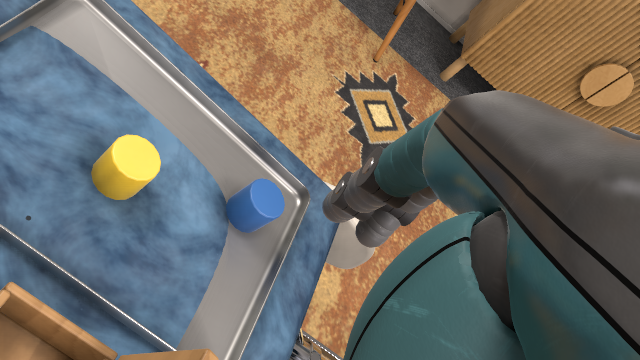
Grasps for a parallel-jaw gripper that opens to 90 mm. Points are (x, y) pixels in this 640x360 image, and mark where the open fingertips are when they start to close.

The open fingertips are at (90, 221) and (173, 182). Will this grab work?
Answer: No

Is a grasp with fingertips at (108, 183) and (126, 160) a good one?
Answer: No

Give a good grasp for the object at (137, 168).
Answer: [[89, 145], [148, 200]]

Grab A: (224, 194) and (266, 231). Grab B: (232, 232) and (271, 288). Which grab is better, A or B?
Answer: A

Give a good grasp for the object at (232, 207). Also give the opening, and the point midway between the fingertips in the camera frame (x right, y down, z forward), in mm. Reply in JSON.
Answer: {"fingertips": [[230, 182], [265, 238]], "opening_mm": 62, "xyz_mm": [-67, 29, 502]}

